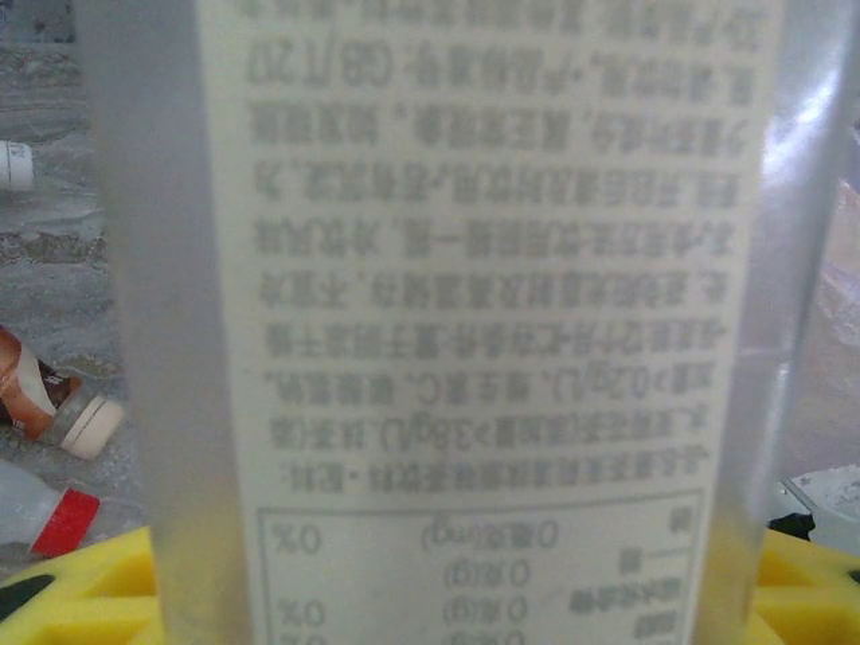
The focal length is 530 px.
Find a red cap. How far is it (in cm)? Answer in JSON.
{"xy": [67, 527], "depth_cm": 24.7}
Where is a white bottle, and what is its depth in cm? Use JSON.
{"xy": [43, 518], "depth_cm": 25.2}
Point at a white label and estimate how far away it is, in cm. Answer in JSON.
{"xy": [488, 202], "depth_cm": 4.2}
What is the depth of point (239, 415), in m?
0.045
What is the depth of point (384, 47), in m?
0.039
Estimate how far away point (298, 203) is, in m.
0.041
